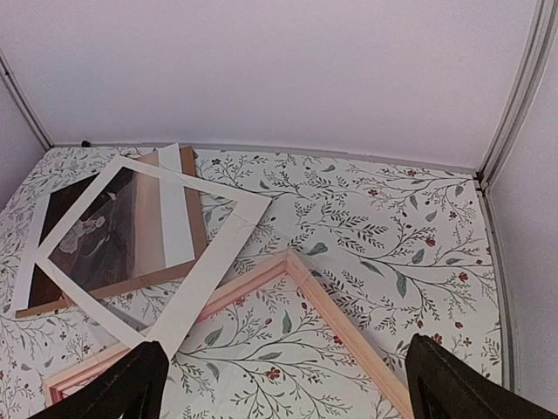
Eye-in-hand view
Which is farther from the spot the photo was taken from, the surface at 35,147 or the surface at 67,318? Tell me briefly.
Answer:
I think the surface at 35,147.
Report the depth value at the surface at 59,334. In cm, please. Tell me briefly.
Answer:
Maybe 35 cm.
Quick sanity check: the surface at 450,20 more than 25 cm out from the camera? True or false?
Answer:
true
